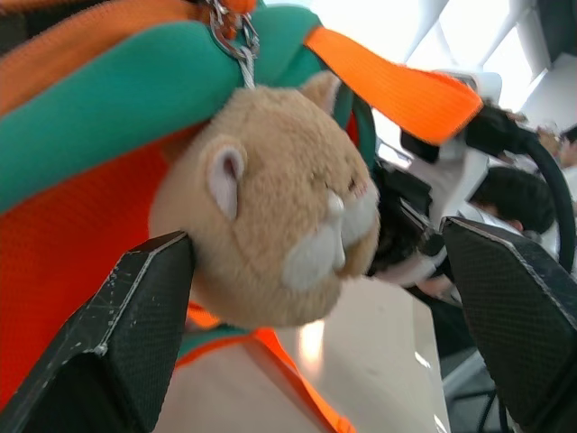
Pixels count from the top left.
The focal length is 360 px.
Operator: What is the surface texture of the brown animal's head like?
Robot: Soft and fuzzy, like short fur.
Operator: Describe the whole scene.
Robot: A brown plush animal with a white muzzle hangs from a metal clasp in front of orange and teal fabric, between two dark gripper fingers. Behind it are a pale, shiny surface, some white and black equipment and a person with dark hair. Bright light comes in at the top of the view.
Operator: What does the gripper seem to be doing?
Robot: It seems to be reaching around the hanging plush animal to grasp it.
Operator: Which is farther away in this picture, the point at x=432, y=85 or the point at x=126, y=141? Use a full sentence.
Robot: Comparing the point at x=432, y=85 with the point at x=126, y=141, the object at greater depth is the point at x=432, y=85.
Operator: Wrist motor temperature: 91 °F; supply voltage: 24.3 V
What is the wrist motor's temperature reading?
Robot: The wrist motor temperature reads 91 °F.
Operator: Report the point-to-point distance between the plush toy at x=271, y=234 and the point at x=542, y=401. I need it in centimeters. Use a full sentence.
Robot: The 3D distance between the plush toy at x=271, y=234 and the point at x=542, y=401 comes to 6.4 centimetres.
